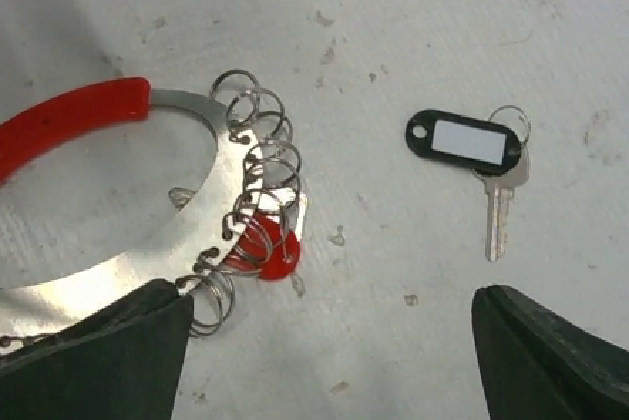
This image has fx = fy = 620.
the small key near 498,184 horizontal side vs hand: right
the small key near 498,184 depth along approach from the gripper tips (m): 0.094
